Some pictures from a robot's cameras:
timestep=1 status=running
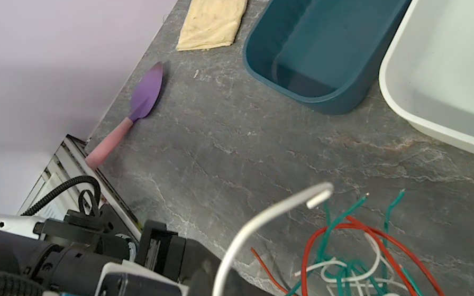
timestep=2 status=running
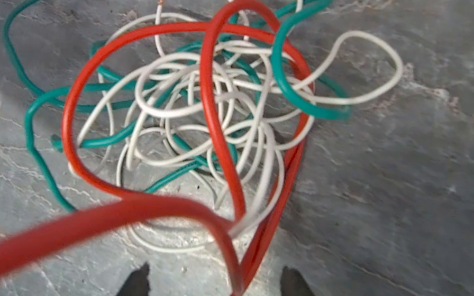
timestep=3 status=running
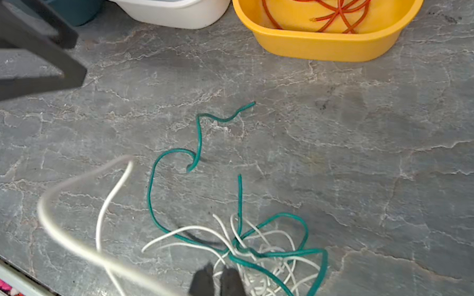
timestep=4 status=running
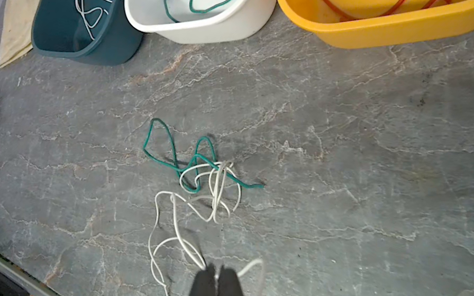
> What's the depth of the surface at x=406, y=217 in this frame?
26.8 centimeters.
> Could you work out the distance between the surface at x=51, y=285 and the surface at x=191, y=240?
20.8 centimeters.
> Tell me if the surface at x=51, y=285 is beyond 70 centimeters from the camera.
No.
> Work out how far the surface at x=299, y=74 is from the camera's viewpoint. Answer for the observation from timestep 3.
35.9 centimeters.
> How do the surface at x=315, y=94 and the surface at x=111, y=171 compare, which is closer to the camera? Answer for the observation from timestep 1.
The surface at x=315, y=94.
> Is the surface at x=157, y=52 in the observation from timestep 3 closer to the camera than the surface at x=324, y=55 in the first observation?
Yes.
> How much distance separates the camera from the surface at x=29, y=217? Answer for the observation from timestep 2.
19.2 centimeters.
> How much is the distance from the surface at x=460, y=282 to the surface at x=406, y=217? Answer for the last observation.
4.4 centimeters.
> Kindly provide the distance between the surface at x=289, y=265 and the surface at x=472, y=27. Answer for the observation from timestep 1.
30.9 centimeters.
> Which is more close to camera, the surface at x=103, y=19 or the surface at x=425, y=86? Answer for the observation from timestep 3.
The surface at x=425, y=86.
